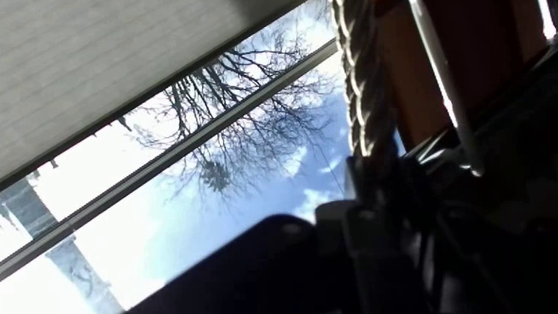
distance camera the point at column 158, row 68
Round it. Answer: 90 cm
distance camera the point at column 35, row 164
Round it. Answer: 84 cm
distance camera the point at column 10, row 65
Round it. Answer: 79 cm
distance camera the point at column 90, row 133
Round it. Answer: 87 cm
